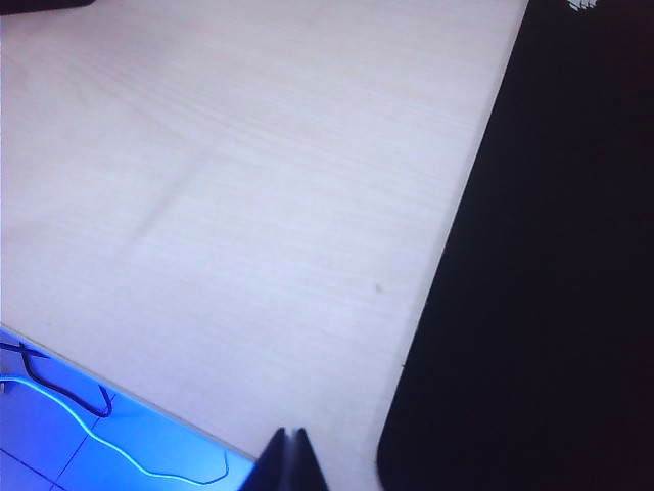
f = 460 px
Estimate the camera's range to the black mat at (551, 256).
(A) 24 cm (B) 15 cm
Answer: B
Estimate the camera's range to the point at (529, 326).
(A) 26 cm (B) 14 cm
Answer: B
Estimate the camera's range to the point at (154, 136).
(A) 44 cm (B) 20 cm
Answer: B
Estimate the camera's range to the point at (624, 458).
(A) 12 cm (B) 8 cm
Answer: A
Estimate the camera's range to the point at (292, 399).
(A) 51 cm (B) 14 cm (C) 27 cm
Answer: B
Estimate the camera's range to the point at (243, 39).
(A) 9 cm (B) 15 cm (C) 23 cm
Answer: C
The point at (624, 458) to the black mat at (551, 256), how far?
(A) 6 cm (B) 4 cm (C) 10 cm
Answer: A
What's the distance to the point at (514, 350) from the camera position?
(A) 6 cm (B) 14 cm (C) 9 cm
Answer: B
